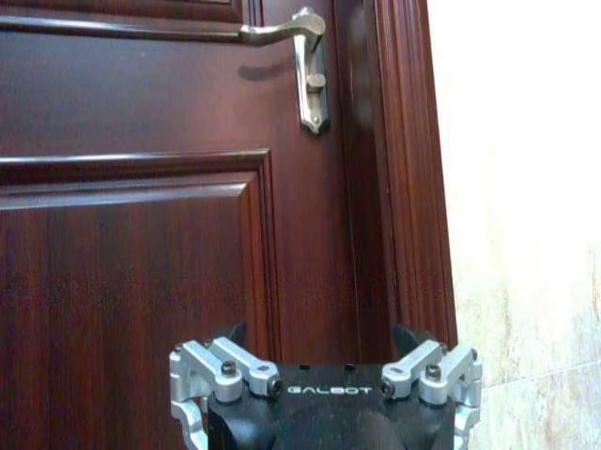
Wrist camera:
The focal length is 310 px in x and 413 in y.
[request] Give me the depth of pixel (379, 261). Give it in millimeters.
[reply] ~382 millimeters
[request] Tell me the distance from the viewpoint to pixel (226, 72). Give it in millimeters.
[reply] ~428 millimeters
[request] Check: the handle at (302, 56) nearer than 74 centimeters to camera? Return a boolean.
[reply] true
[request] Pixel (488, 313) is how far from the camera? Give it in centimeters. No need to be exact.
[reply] ~38 centimeters
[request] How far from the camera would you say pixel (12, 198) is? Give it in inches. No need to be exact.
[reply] ~14 inches
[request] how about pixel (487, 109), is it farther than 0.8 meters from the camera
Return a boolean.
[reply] false
